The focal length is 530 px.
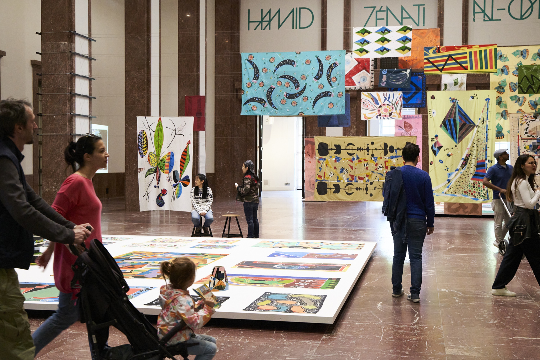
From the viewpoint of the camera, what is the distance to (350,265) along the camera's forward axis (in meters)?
6.93

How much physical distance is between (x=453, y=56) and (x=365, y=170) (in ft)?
11.9

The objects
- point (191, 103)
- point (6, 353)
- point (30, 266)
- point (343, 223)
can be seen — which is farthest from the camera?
point (191, 103)

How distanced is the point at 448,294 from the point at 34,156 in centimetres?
1353

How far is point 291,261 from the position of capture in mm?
7172

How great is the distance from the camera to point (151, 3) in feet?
49.9

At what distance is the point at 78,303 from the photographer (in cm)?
312

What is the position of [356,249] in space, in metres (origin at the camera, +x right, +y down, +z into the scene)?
(1.36, 1.09, 8.39)

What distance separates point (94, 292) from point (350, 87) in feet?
45.4

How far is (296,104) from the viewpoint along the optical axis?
46.7ft

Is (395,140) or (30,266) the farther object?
(395,140)

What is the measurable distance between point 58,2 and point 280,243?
8637 millimetres

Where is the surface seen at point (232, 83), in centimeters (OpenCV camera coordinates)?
(-148, -379, 2091)

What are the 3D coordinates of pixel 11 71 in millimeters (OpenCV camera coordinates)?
(-7173, -2998, 14820)

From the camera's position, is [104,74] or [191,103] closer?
[191,103]

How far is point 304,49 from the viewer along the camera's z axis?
62.1 feet

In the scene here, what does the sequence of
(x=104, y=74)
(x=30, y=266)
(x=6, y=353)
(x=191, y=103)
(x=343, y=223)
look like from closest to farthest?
(x=6, y=353)
(x=30, y=266)
(x=343, y=223)
(x=191, y=103)
(x=104, y=74)

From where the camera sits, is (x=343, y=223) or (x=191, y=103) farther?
(x=191, y=103)

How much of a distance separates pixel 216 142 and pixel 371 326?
16751 mm

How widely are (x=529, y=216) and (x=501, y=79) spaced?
8033mm

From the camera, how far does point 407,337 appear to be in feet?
14.6

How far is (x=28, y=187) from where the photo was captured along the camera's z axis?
2.89 meters

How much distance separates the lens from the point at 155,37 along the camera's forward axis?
15359mm
